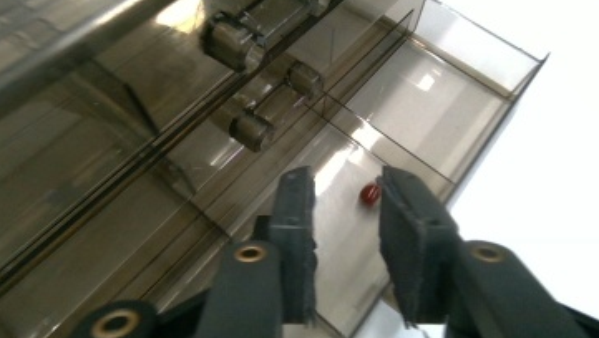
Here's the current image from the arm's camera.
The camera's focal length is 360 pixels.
For the spot at 417,140 versus the spot at 503,9, closer to the camera is the spot at 417,140.
Measured from the camera, the red bead @ 369,196 is 15.3 centimetres away.
The camera sees the drawer @ 420,110 at a depth of 17.6 centimetres.
